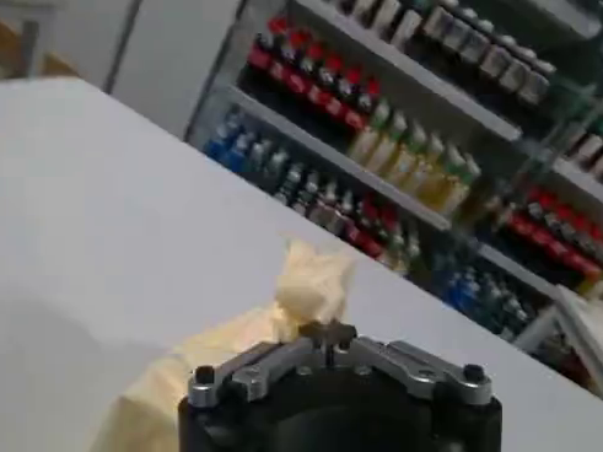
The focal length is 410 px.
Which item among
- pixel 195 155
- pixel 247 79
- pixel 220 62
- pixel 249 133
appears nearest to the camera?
pixel 195 155

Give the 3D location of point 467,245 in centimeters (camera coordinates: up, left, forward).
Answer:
(-6.2, -53.7, 130.8)

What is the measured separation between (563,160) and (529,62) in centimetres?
32.2

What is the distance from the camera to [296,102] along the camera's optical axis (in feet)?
4.441

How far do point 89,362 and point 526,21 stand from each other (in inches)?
63.09

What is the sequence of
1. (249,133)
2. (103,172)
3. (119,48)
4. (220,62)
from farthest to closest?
1. (119,48)
2. (249,133)
3. (220,62)
4. (103,172)

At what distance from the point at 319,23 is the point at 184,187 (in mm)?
1188

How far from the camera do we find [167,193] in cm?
49.9

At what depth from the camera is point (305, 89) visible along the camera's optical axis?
1286mm

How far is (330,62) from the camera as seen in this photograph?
1.293 meters

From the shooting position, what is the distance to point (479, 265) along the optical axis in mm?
1591

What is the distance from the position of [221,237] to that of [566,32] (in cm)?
132.5

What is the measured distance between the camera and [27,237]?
13.29 inches

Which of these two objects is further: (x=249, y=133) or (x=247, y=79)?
(x=249, y=133)

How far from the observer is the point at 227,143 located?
4.605 ft

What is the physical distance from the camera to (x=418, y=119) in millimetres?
1561

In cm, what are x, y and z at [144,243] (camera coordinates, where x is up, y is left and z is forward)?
(-1.8, 15.8, 40.8)

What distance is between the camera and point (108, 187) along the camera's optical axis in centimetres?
44.9

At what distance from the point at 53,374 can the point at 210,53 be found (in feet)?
6.020

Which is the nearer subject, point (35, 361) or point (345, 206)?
point (35, 361)

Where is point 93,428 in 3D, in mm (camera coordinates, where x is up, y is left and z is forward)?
(-126, 129, 249)

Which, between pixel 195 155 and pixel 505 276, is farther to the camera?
pixel 505 276

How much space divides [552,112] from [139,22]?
171.4 cm
